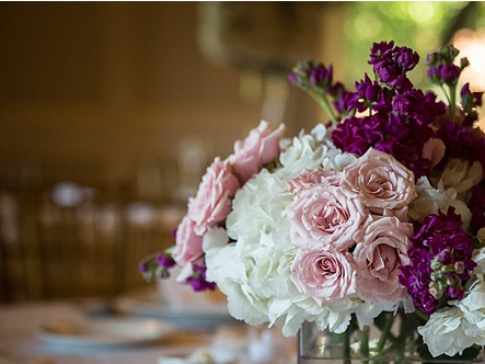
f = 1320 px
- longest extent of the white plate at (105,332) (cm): 16
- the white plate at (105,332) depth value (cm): 157
